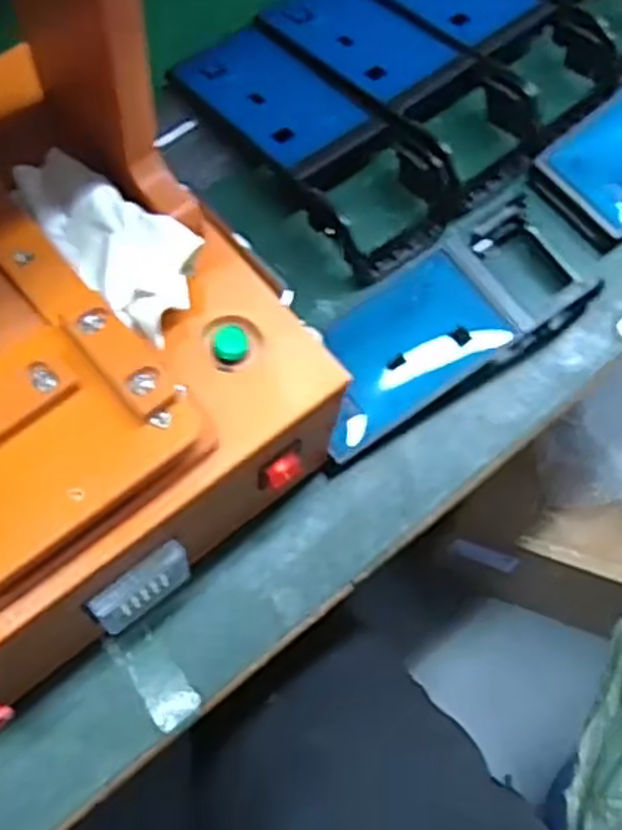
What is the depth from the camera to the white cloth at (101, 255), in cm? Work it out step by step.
Opposite edges: (13, 179), (191, 303)
True size across the view ≈ 10.1 cm
Size in the image = √((191 - 13)² + (303 - 179)²) = 217 px
Focal length ≈ 860 px
Distance = focal length × true size / size in the image = 860 × 10.1 / 217 = 40.0 cm
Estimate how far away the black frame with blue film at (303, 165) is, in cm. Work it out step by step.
Opposite edges: (226, 37), (424, 242)
True size across the view ≈ 18.8 cm
Size in the image = √((424 - 226)² + (242 - 37)²) = 285 px
Distance = focal length × true size / size in the image = 860 × 18.8 / 285 = 56.7 cm
